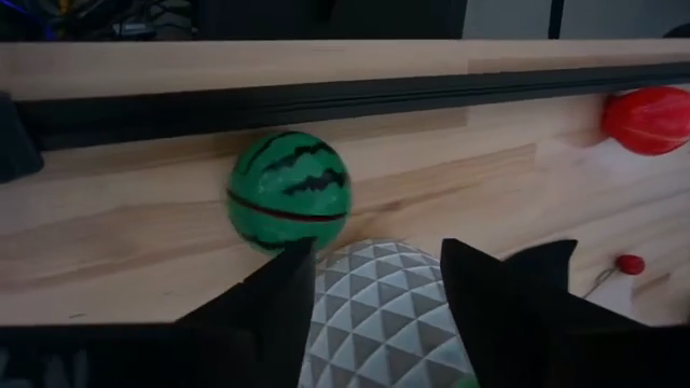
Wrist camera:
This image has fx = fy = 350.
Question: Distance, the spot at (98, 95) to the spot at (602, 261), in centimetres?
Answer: Best guess: 47.0 cm.

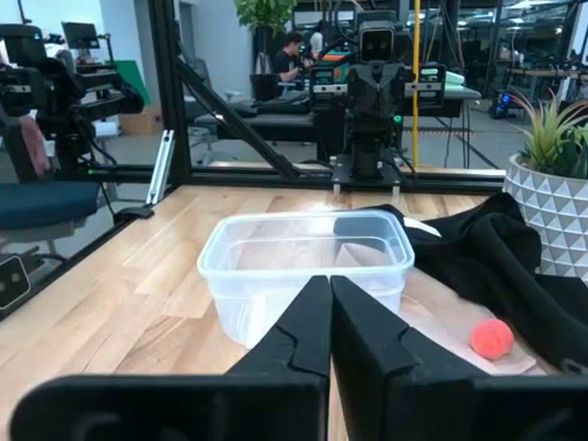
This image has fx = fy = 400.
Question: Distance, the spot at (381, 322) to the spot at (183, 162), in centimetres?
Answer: Best guess: 74.0 cm.

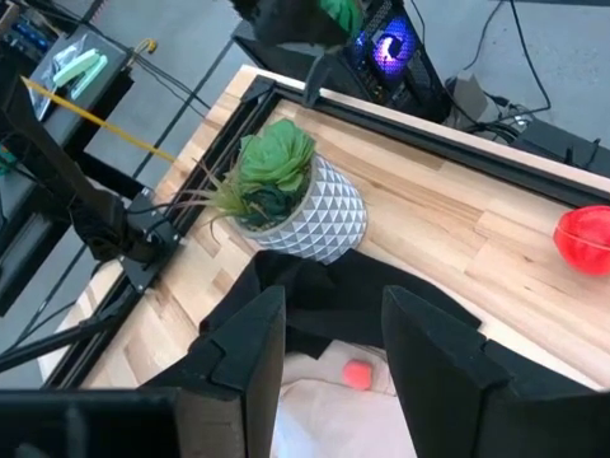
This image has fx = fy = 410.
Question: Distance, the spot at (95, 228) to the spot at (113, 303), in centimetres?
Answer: Best guess: 16.8 cm.

